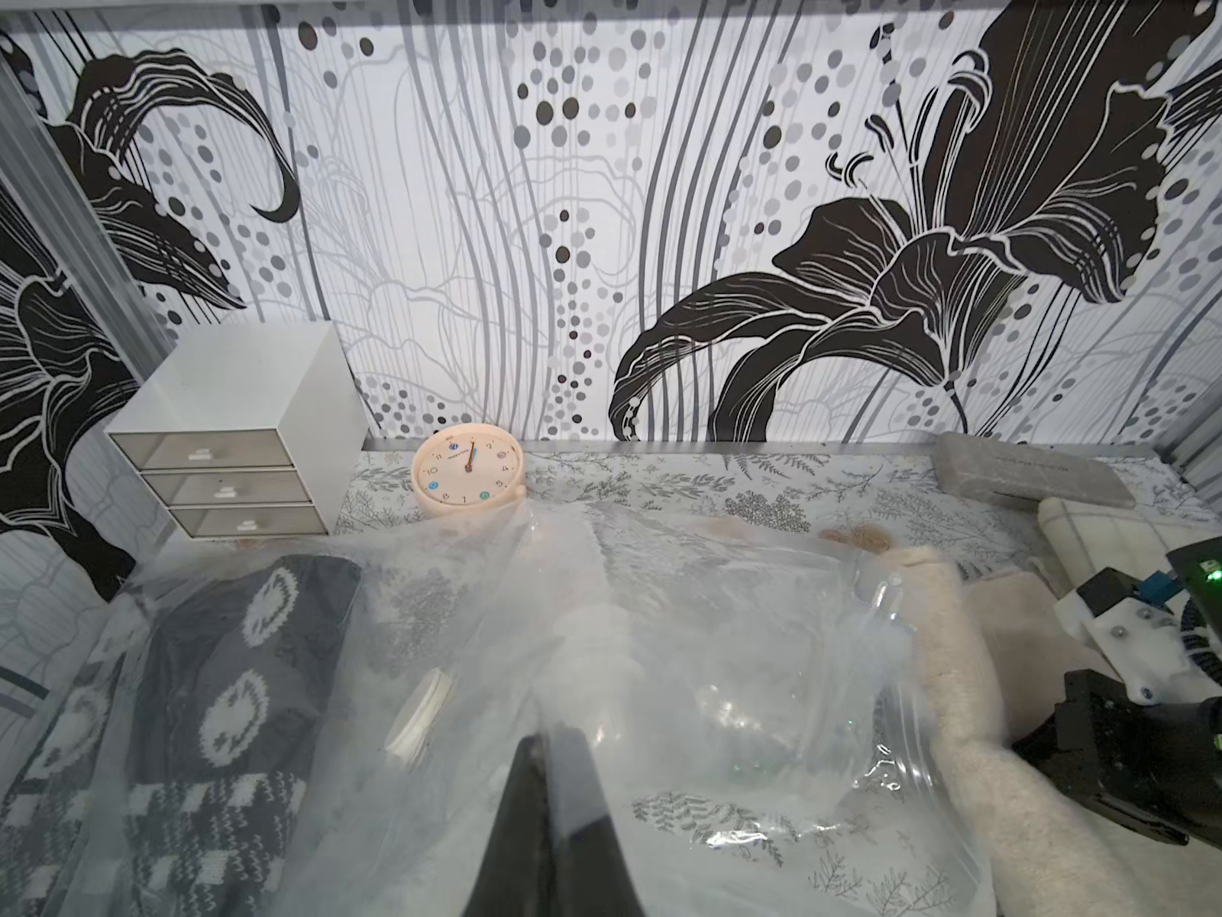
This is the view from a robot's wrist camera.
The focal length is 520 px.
If the photo is rotated 180 degrees, on which side of the round clock does the dark patterned knit appear, left or right?
Answer: right
Nudge the dark patterned knit a little leftward in the picture: are the round clock and the dark patterned knit then further apart or closer together?
Answer: further apart
In image coordinates where y increases downward, which object has the smaller y value: the round clock or the dark patterned knit?
Answer: the round clock
